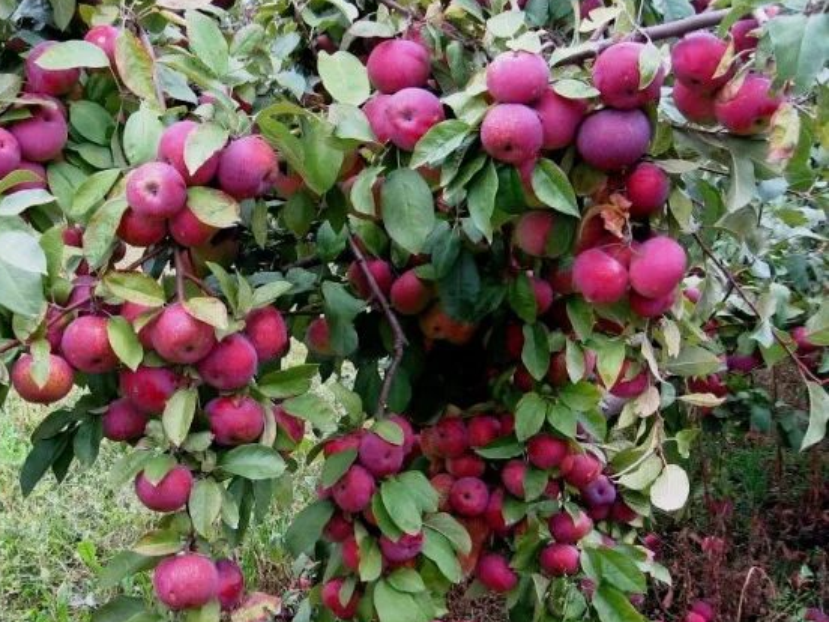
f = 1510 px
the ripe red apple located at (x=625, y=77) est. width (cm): 6.7
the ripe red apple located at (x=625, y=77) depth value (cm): 147.8
